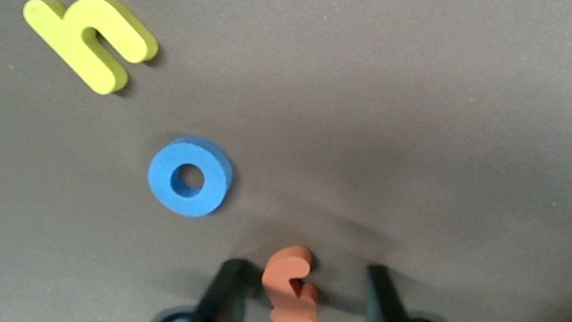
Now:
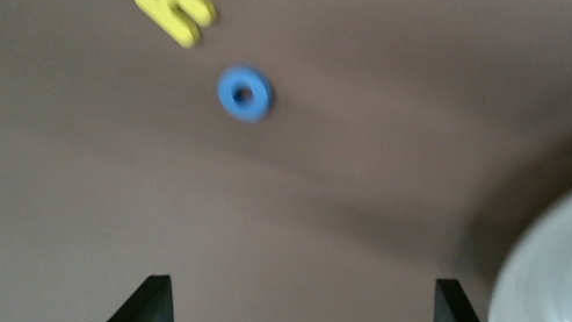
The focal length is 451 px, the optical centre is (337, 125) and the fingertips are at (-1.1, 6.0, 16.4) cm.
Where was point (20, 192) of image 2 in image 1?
out of view
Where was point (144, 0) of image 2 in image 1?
[42, 17]
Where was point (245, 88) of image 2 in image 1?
[194, 169]
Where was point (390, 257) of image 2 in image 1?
out of view
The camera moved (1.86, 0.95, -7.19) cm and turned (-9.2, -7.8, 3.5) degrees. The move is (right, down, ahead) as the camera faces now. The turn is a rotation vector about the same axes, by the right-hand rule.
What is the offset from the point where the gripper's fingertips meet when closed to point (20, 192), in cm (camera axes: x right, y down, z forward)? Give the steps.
In image 1: out of view, so can't triangulate
Depth ≈ 27.9 cm
Right of the camera ≈ -19.9 cm
Down from the camera ≈ 4.2 cm
From the fingertips = (right, down, depth) − fingertips = (-19.9, 4.2, 27.9) − (-1.1, 6.0, 16.4) = (-18.8, -1.8, 11.5) cm
Is that point where the fingertips would close? no
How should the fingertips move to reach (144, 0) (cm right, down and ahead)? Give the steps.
In image 1: (42, 17)
Lens distortion: small
Corrected for the turn = (42, 17) rotated by (9.2, 7.8, -3.5) degrees = (104, -35)
Parallax in x = 104 − 144 = -40 px
Pixels from centre = 104 − 337 = -233 px
Depth = (focal length × move right − pixels from centre × move ahead) ÷ parallax = (451 × 1.86 − (-233) × (-7.19)) ÷ (-40) = (838.86 − 1675.27) ÷ (-40) = -836.41 ÷ (-40) = 20.9 cm
Right of the camera = (x − centre x) × depth ÷ focal length = (144 − 337) × 20.9 ÷ 451 = -8.9 cm
Down from the camera = (y − centre y) × depth ÷ focal length = (0 − 125) × 20.9 ÷ 451 = -5.8 cm
From the fingertips = (right, down, depth) − fingertips = (-8.9, -5.8, 20.9) − (-1.1, 6.0, 16.4) = (-7.8, -11.8, 4.5) cm
Is that point where the fingertips would close? no
